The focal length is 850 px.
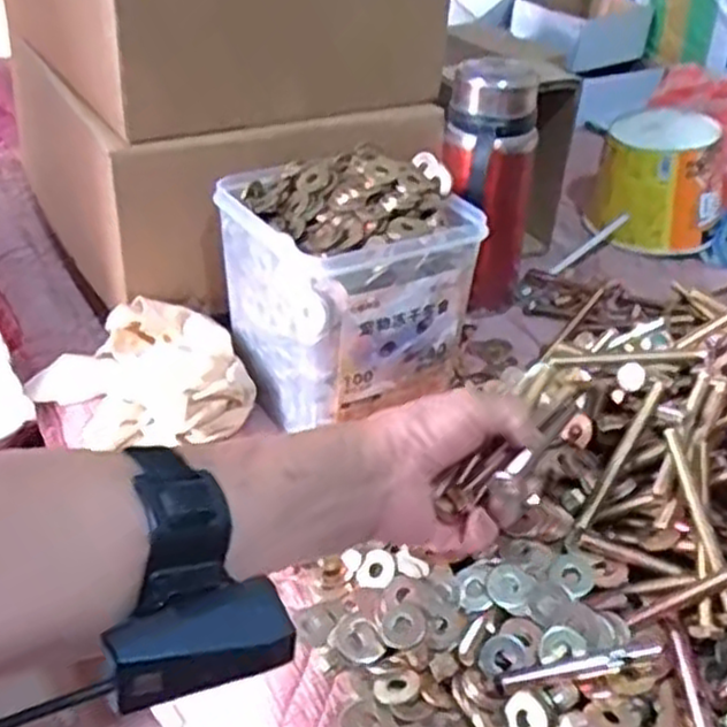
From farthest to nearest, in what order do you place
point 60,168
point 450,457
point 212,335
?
point 60,168 > point 212,335 > point 450,457

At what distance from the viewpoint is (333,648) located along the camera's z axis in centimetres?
46.3

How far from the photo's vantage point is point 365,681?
17.85 inches

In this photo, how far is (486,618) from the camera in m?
0.459

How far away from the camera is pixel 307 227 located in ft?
1.877

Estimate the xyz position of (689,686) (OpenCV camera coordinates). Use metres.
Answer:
(0.161, 0.159, 0.415)

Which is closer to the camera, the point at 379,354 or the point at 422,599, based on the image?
the point at 422,599

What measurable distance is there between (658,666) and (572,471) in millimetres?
132

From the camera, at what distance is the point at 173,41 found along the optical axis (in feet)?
1.858

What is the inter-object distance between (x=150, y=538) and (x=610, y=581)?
267 mm

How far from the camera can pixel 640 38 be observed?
1.178 metres

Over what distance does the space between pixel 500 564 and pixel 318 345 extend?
18.1 centimetres

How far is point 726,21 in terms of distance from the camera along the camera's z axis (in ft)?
3.548

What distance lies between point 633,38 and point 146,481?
1.070 metres

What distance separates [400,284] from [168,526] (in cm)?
26.7

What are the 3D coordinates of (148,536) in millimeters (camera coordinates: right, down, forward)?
(-84, 68, 332)

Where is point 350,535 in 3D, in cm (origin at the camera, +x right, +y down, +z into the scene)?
(-0.6, 8.4, 41.3)

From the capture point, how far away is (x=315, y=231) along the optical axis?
0.567 meters

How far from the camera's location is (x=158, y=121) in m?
0.592

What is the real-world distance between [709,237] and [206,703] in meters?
0.652

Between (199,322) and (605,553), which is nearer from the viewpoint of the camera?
(605,553)

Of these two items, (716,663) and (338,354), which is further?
(338,354)

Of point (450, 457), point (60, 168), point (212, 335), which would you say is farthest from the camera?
point (60, 168)
